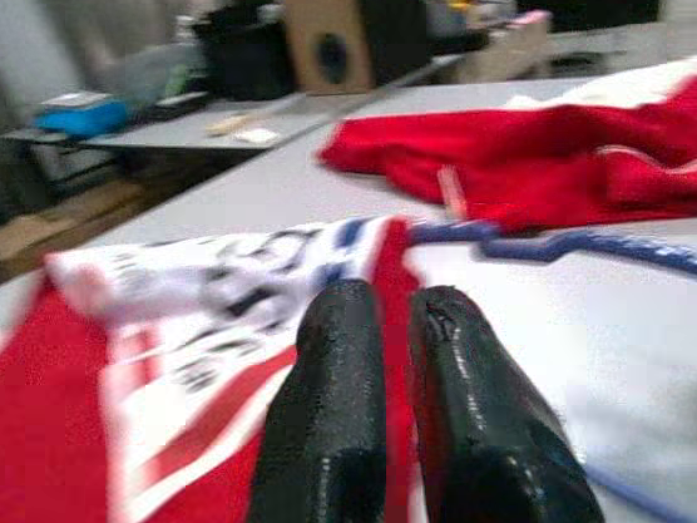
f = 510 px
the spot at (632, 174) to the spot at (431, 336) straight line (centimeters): 42.4
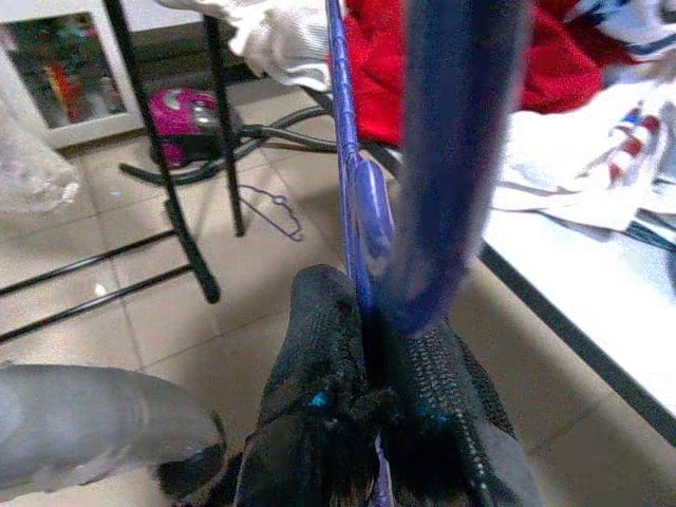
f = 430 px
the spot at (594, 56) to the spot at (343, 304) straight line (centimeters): 32.4
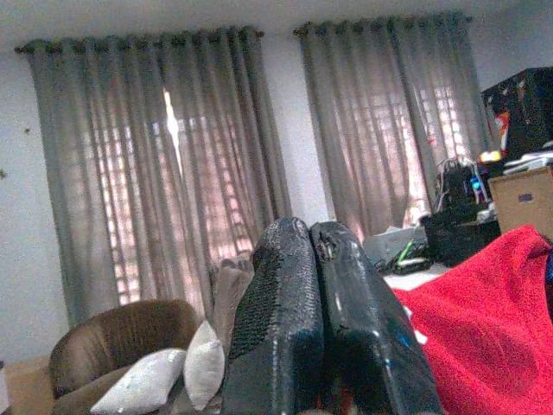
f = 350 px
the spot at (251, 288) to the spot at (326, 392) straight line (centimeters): 2.4
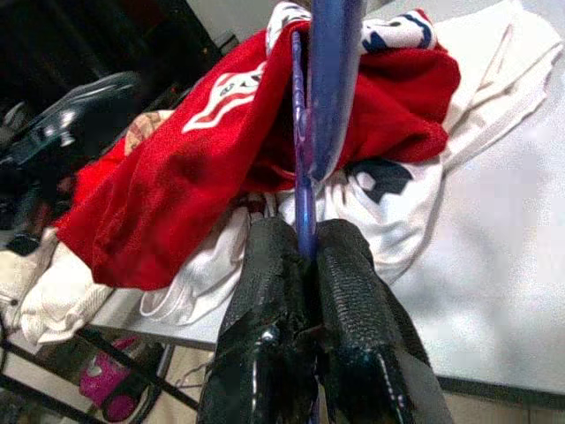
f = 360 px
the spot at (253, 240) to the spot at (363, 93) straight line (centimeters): 16.6
